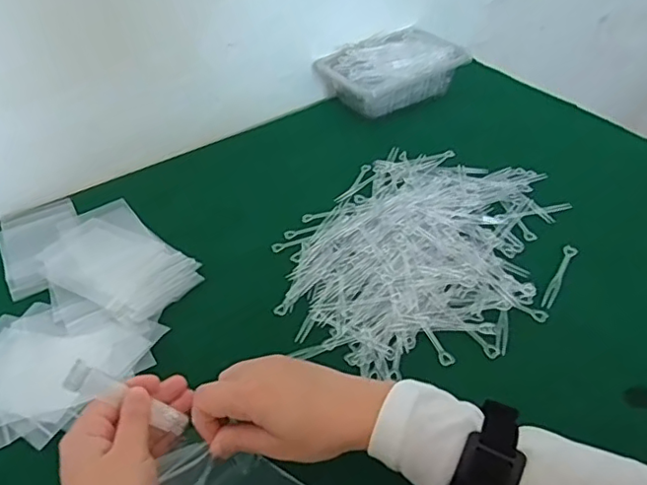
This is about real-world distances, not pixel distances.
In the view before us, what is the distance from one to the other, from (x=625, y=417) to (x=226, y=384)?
29.8cm

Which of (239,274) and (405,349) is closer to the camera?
(405,349)

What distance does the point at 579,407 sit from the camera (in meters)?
0.447

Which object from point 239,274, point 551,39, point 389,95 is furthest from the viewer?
point 551,39

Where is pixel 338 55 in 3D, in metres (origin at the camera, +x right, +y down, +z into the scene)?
(0.019, -0.248, 0.774)

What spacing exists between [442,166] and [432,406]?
1.223 feet

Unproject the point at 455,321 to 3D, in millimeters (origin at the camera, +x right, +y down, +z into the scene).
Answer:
(113, 69, 503)

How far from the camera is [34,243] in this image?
0.614 m

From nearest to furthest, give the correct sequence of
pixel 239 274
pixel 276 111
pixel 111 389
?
1. pixel 111 389
2. pixel 239 274
3. pixel 276 111

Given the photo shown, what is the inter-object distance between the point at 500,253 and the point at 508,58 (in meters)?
0.690

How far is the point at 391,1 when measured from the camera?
2.667 feet

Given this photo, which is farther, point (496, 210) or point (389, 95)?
point (389, 95)

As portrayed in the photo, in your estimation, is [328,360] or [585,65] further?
[585,65]

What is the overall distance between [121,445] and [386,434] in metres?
0.165

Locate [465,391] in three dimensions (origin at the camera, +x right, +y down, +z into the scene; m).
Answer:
(0.112, 0.119, 0.464)

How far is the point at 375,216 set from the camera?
60.5 cm

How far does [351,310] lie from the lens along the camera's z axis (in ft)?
1.716

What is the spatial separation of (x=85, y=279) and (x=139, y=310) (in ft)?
0.254

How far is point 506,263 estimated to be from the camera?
0.553 meters

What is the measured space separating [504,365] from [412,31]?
527 mm

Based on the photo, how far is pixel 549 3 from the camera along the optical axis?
1.035 m

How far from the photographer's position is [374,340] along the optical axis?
49.5cm

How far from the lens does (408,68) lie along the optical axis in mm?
737
